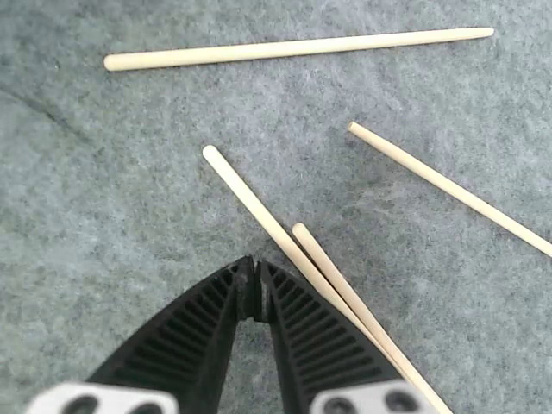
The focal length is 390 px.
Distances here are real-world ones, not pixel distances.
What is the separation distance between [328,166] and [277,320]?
3.27 inches

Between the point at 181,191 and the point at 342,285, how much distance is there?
7.4 centimetres

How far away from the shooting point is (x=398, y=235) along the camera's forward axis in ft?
0.58

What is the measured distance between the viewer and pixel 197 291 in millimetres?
110

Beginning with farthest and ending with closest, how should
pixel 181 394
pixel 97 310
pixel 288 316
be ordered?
pixel 97 310 > pixel 288 316 > pixel 181 394

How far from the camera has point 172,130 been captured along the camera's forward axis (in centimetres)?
14.9

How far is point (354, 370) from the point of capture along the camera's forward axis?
8.6 centimetres

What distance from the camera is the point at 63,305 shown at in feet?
0.42

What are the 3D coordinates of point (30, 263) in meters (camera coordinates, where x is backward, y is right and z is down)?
(-0.126, -0.082, 0.018)

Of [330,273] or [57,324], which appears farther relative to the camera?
[330,273]

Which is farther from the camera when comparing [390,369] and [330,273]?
[330,273]

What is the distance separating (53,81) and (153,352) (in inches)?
4.16

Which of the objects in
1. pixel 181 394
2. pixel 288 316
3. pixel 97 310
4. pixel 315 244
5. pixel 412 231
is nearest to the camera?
pixel 181 394

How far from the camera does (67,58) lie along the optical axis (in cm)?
14.0

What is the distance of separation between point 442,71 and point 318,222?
0.354 ft

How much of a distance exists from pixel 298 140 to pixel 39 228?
102 mm

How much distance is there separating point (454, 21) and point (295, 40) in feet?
0.32

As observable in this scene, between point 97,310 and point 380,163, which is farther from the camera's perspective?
point 380,163

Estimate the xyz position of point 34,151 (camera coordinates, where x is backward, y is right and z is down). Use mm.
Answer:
(-131, -84, -19)

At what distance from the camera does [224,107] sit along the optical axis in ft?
0.52

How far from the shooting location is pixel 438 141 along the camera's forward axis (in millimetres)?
192

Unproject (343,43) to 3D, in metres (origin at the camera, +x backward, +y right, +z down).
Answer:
(-0.178, 0.027, -0.075)

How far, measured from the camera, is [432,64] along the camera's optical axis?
0.653 feet
